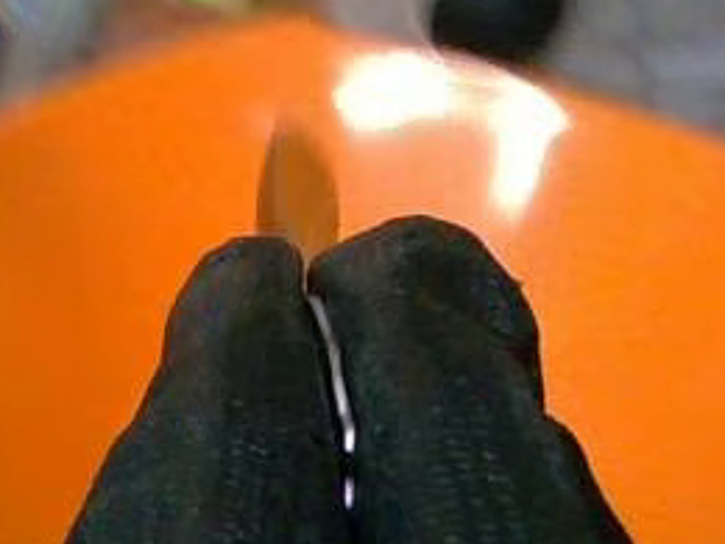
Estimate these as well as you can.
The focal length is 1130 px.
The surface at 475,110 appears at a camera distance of 0.27 m.
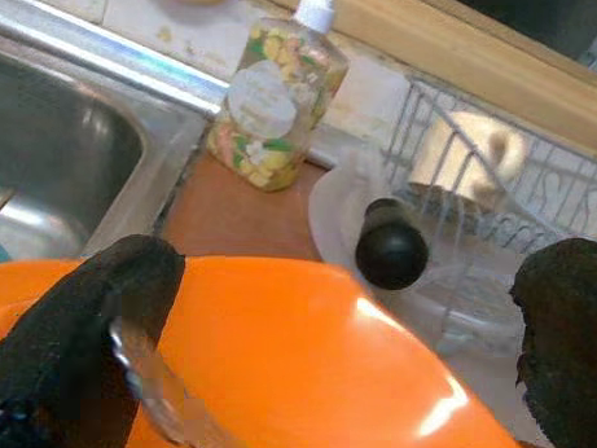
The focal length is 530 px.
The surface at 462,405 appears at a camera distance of 0.22 m.
